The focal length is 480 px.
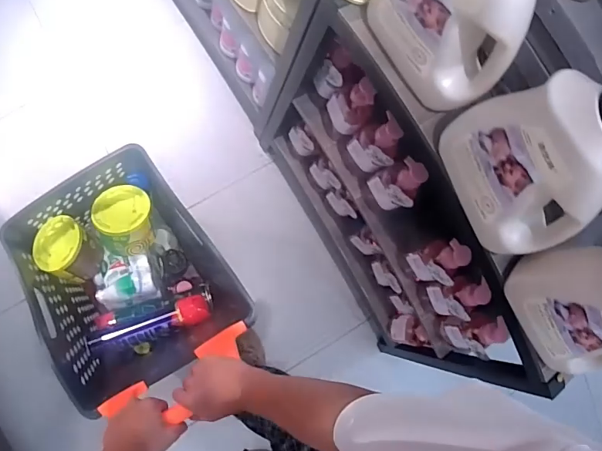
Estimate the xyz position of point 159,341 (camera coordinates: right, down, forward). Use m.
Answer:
(-0.315, 0.270, 1.038)

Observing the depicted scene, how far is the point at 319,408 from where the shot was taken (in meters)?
0.481

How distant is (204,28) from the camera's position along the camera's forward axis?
1.443 meters

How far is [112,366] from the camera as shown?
37.93 inches

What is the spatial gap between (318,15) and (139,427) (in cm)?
72.0

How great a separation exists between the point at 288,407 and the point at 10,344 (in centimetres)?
117.2

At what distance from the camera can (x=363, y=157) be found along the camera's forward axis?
1013 millimetres

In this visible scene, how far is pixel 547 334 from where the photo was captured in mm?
647

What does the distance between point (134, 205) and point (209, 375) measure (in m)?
0.551

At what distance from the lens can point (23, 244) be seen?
940 mm

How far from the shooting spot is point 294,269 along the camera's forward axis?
150.4 centimetres

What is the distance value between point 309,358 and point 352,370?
168mm

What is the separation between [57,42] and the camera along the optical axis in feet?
4.736

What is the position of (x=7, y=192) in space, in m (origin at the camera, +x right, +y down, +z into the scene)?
(-0.949, -0.100, 1.348)

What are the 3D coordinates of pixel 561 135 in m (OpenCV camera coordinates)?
(0.294, -0.090, 0.465)

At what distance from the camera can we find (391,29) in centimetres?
67.3
